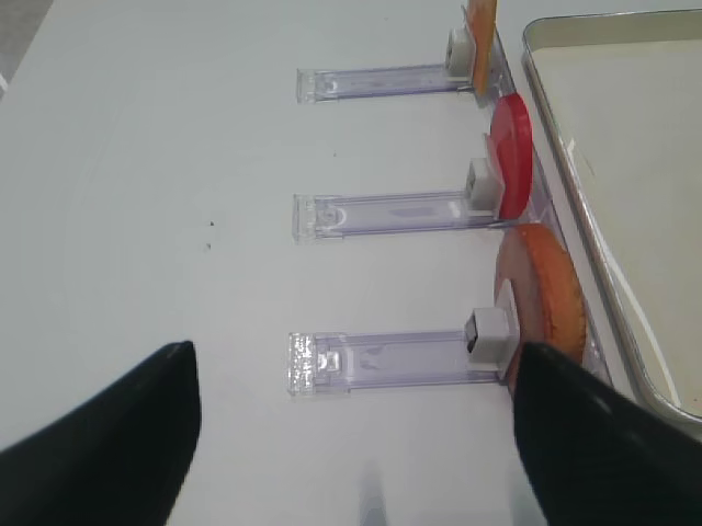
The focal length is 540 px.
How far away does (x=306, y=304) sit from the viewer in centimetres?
32.5

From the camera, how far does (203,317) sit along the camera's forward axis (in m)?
0.328

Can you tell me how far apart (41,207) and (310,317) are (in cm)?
21.9

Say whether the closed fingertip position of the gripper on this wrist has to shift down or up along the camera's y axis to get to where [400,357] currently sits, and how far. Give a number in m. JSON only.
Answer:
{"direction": "down", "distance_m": 0.039}

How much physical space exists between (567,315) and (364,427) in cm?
12.5

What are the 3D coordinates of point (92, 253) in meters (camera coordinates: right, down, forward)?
(-0.173, 0.010, 0.360)

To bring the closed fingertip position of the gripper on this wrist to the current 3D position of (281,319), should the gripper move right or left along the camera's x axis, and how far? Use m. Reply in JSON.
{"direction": "left", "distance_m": 0.043}

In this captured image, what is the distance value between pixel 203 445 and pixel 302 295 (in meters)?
0.098

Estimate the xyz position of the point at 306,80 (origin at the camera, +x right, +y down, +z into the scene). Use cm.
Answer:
(-3.7, -12.7, 43.4)

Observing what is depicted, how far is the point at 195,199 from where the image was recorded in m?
0.375

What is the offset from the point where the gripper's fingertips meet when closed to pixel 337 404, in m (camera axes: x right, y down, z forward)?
(-0.009, 0.062, 0.170)

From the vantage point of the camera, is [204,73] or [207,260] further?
[204,73]

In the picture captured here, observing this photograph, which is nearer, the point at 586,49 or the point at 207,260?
the point at 207,260

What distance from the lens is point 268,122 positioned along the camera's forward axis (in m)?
0.412

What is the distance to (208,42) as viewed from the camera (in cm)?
47.2

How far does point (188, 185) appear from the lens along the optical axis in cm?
38.3

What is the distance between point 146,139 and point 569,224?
1.010 feet

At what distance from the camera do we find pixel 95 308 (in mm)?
338

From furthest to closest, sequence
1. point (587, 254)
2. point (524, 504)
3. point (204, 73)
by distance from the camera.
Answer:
point (204, 73) → point (587, 254) → point (524, 504)

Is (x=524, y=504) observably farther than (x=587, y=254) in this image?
No

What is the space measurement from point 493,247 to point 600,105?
14.0cm

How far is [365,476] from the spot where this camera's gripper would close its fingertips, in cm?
17.8

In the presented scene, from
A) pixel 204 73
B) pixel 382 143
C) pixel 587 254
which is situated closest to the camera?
pixel 587 254

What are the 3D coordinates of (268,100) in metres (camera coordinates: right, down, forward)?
(-0.066, -0.109, 0.426)

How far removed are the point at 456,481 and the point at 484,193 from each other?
0.517ft

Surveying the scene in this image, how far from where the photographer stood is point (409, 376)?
294mm

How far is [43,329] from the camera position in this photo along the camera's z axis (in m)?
0.336
